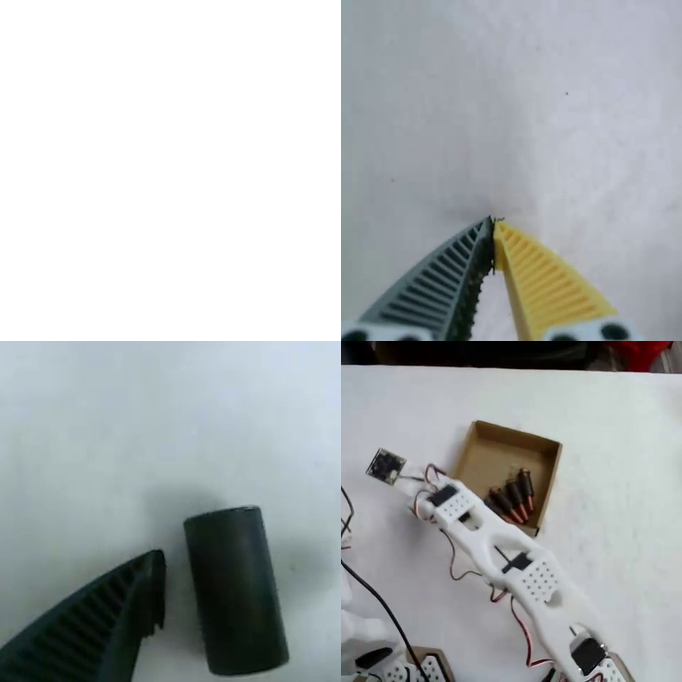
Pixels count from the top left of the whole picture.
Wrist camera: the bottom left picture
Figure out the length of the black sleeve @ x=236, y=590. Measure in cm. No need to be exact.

About 4 cm

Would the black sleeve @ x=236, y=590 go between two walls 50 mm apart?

Yes

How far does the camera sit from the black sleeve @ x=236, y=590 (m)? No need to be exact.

About 0.13 m

